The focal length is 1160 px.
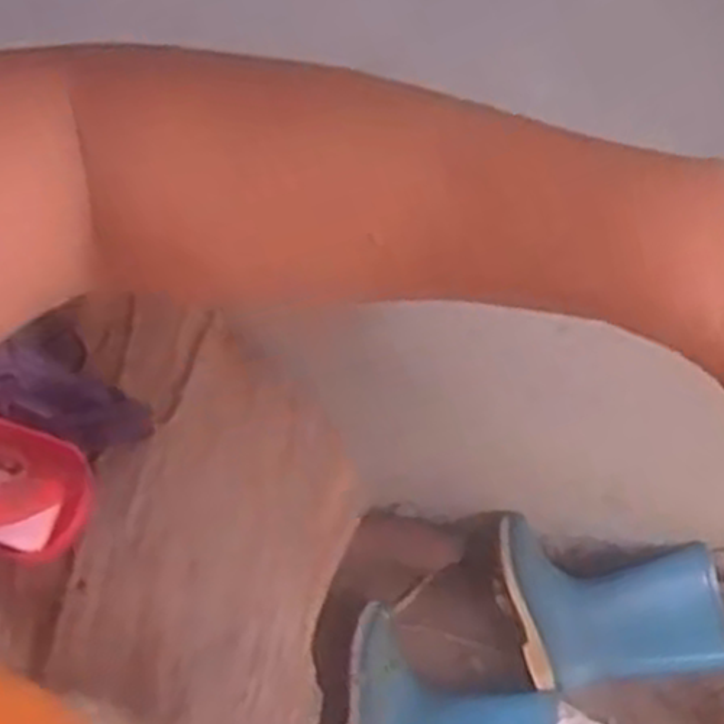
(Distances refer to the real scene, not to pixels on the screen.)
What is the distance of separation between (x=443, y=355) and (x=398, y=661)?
0.379 metres

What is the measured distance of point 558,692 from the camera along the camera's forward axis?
1.312 m

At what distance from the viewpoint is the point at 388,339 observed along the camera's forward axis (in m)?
1.196

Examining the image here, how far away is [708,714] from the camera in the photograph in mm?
1319

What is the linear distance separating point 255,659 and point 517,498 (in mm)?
507

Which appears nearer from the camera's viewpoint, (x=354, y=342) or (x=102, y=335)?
(x=102, y=335)

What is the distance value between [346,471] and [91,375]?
0.893 ft

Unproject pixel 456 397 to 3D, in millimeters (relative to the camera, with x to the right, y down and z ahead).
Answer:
(104, 39, 1262)

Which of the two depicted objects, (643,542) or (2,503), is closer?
(2,503)

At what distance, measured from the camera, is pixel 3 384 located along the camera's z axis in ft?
3.047

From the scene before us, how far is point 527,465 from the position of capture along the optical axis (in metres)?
1.332

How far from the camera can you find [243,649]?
94.8cm

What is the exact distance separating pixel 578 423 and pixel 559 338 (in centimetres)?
14.5

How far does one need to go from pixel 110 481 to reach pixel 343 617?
20.82 inches

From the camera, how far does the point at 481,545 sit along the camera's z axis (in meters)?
1.429

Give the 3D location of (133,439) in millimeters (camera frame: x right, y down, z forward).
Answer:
(-181, 62, 930)

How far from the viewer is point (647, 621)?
4.323 feet

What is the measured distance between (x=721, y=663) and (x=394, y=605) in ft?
1.299

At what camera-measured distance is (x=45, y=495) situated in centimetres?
85.1

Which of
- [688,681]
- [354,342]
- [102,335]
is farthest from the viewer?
[688,681]

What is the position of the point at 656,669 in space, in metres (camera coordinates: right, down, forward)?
(0.341, 0.357, 1.310)

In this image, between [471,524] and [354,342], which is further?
[471,524]

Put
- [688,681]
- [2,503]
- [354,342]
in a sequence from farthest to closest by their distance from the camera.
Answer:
[688,681]
[354,342]
[2,503]
